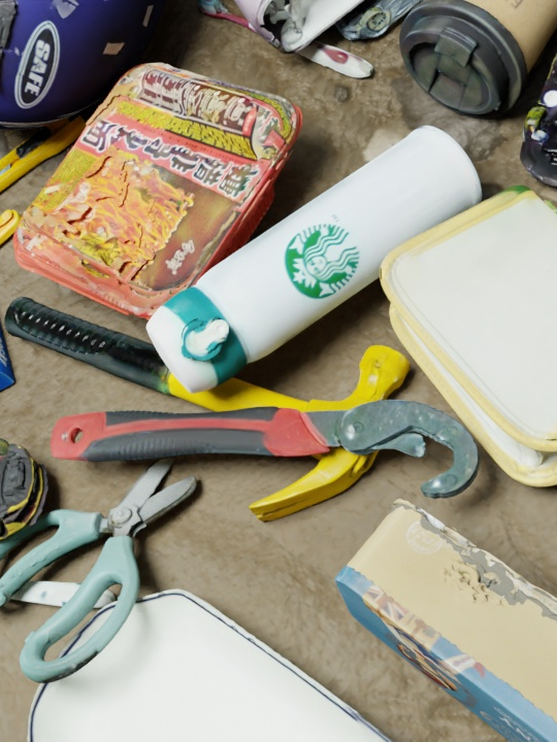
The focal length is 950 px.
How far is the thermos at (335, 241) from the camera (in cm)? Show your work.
Edges: (164, 362), (468, 155)
True size across the view ≈ 23.1 cm
Apparent size = sqrt((468 - 164)^2 + (362 - 155)^2) = 368 px
Distance = focal length * true size / apparent size = 950 * 23.1 / 368 = 59.6 cm
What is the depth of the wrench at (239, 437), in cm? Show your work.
Edges: (58, 420), (479, 464)
True size across the view ≈ 25.9 cm
Apparent size = sqrt((479 - 58)^2 + (464 - 420)^2) = 423 px
Distance = focal length * true size / apparent size = 950 * 25.9 / 423 = 58.2 cm
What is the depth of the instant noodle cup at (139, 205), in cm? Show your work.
Edges: (236, 85), (88, 298)
True size across the view ≈ 18.7 cm
Apparent size = sqrt((236 - 88)^2 + (298 - 85)^2) = 259 px
Distance = focal length * true size / apparent size = 950 * 18.7 / 259 = 68.6 cm
